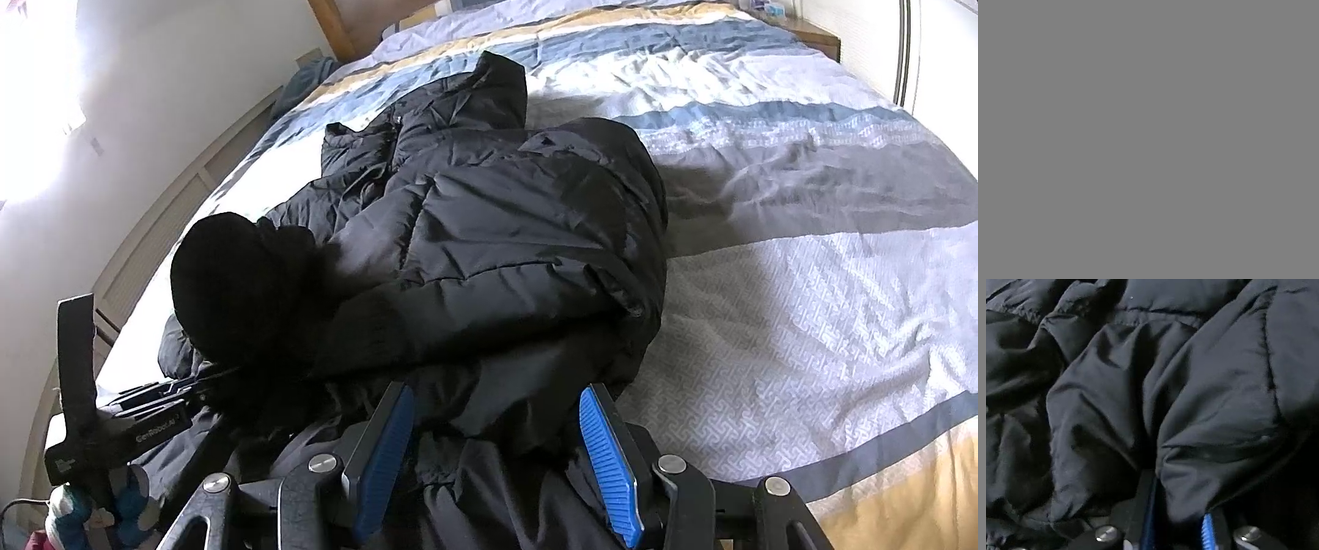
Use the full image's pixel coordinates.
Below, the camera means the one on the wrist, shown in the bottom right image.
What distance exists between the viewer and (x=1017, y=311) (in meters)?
0.15

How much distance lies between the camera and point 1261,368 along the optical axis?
8.7 centimetres

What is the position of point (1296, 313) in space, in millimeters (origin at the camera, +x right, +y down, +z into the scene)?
(48, -34, 86)

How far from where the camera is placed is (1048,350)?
0.14m

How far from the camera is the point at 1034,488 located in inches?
4.37

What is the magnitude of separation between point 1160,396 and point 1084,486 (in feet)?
0.15

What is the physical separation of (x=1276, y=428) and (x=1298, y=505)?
0.07 metres

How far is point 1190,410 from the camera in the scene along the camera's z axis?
98 mm

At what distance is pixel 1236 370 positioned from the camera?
0.09 m

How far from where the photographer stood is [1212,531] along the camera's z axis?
0.266 ft

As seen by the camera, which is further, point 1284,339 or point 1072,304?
point 1072,304

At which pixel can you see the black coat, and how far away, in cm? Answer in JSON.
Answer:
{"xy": [1134, 347], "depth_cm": 12.5}

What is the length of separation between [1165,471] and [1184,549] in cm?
3.2

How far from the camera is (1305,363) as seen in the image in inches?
3.14

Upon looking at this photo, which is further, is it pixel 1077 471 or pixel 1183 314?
pixel 1183 314

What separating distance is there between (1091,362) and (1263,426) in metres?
0.07

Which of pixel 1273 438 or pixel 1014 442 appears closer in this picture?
pixel 1273 438

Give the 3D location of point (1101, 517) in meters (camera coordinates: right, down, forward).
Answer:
(-0.020, 0.040, 0.106)
